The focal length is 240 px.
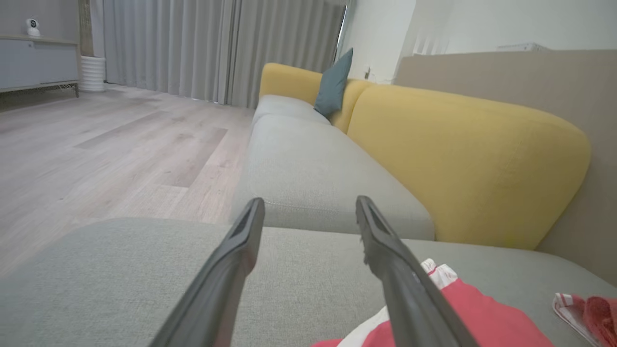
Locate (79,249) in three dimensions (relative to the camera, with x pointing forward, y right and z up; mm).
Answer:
(291, -296, -84)

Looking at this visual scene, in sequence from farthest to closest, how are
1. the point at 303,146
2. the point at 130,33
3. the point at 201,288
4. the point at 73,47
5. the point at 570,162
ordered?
1. the point at 130,33
2. the point at 73,47
3. the point at 303,146
4. the point at 570,162
5. the point at 201,288

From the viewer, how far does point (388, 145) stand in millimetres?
1060

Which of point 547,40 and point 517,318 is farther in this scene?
point 547,40

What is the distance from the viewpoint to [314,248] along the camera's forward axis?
380 mm

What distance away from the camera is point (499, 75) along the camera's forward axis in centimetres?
92.0

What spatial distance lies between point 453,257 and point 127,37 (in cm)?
402.0

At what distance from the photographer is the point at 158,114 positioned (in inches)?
85.79

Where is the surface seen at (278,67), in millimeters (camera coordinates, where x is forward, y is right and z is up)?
(2595, -329, 1295)

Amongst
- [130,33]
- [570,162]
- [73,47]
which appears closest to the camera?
[570,162]

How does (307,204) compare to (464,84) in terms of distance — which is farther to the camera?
(464,84)

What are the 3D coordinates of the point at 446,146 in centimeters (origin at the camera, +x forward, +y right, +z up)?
(73.0, 43.0, 11.7)

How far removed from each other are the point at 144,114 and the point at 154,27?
63.41 inches

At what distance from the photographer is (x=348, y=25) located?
9.594 ft

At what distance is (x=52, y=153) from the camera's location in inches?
45.26

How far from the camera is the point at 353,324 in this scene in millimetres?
261

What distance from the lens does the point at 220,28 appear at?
2.97 metres

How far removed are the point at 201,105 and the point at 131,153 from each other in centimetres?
178.8

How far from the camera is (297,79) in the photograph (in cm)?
258.0

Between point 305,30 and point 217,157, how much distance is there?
2.56 metres

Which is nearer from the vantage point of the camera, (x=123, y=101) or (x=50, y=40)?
(x=50, y=40)

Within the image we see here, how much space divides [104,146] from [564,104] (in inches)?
82.63

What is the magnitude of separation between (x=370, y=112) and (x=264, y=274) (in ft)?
3.87
